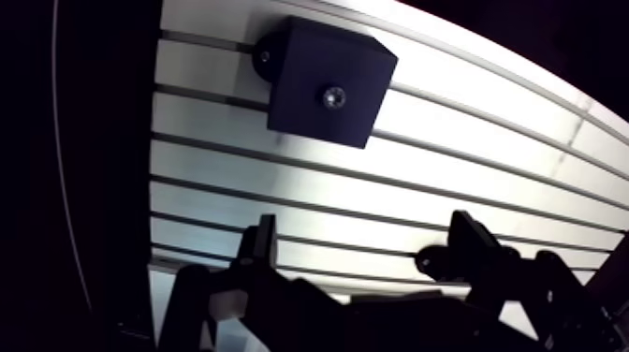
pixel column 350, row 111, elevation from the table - 2.8 inches
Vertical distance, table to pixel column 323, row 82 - 2.8 inches
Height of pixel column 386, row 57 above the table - 2.8 inches
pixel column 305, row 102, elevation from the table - 2.8 inches
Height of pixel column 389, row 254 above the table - 0.0 inches
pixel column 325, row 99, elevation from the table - 3.1 inches
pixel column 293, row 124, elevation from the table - 2.8 inches
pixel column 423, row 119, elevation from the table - 0.0 inches
